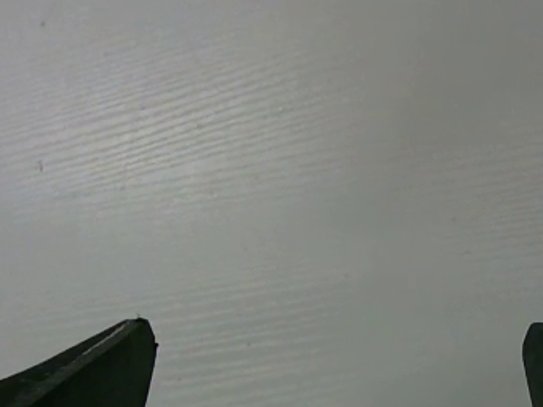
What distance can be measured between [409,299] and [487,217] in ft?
0.156

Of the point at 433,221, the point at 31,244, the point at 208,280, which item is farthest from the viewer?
the point at 31,244

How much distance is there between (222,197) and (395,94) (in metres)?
0.088

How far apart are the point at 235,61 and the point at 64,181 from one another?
98mm

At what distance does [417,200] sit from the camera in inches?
10.40

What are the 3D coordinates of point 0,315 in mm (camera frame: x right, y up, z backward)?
(-128, -53, -308)

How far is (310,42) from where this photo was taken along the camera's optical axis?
0.924 feet

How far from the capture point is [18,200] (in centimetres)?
31.1

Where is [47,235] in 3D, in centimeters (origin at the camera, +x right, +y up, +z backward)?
(-10.4, -1.5, -30.5)

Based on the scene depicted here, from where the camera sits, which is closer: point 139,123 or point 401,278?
point 401,278

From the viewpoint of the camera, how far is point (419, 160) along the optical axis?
26.6cm

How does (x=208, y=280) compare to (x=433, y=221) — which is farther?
(x=208, y=280)

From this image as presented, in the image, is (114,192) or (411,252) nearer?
(411,252)

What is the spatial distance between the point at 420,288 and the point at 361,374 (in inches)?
1.77

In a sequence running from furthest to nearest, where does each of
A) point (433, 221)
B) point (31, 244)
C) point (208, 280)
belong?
point (31, 244) → point (208, 280) → point (433, 221)

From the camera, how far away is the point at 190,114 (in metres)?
0.293

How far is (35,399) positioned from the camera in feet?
0.321

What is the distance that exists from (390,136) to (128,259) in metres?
0.131

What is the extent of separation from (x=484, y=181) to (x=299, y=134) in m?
0.082

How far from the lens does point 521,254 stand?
252 millimetres

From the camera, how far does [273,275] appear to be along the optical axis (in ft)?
0.909

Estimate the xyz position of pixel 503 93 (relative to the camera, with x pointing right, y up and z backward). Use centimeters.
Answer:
(9.8, 4.6, -25.9)

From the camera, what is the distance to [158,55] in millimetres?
299
